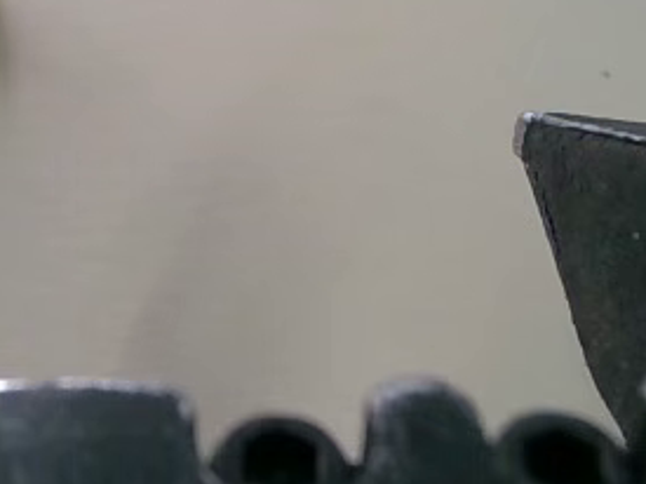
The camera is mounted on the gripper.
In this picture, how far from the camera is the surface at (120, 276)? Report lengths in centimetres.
13.8 centimetres
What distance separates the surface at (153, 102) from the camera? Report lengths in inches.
6.3 inches
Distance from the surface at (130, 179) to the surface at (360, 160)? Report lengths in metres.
0.038 metres
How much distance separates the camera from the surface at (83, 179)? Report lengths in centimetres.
14.7 centimetres
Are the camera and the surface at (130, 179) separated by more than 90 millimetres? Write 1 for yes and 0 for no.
1
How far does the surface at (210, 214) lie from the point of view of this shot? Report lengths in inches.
5.8 inches
